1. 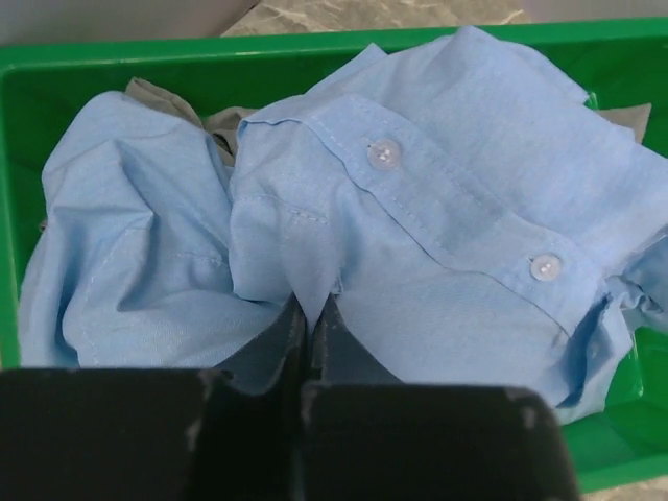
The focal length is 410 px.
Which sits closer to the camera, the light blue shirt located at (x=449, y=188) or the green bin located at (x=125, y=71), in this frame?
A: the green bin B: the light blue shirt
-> B
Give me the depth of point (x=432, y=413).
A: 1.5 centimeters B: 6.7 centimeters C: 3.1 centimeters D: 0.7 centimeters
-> C
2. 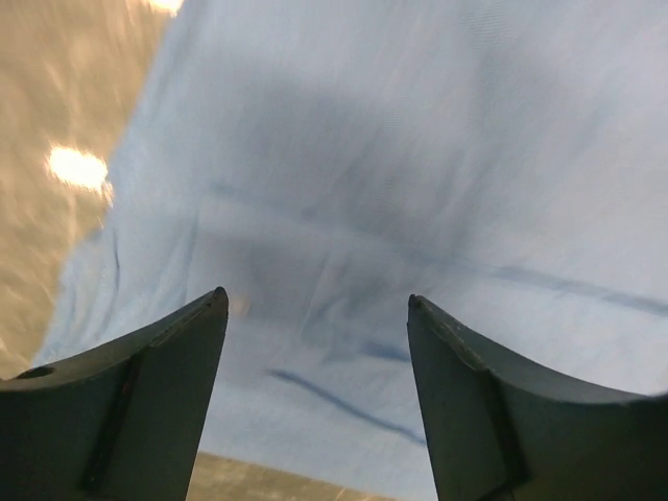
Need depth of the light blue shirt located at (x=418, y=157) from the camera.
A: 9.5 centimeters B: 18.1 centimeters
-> B
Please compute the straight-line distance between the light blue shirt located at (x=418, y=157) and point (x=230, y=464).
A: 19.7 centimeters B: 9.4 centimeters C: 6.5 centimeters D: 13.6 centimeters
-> A
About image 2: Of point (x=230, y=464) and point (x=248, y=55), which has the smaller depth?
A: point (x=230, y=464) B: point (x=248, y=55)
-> B
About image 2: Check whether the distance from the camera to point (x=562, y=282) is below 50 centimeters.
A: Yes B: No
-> A
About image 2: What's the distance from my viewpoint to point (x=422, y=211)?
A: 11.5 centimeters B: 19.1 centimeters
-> B
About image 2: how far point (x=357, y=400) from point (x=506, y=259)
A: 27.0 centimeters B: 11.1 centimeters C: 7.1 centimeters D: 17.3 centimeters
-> B
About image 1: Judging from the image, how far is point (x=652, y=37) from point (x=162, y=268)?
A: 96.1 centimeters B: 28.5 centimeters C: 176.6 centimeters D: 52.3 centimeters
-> B
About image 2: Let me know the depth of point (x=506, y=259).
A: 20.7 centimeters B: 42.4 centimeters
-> A
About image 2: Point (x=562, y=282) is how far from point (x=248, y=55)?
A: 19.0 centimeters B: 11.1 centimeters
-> A
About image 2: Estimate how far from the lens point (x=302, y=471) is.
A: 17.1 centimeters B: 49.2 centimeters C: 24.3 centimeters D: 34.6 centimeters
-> C
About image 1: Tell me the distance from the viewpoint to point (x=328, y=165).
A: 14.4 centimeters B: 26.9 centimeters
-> A
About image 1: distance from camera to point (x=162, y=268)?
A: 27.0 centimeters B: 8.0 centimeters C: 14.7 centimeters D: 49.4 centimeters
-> C
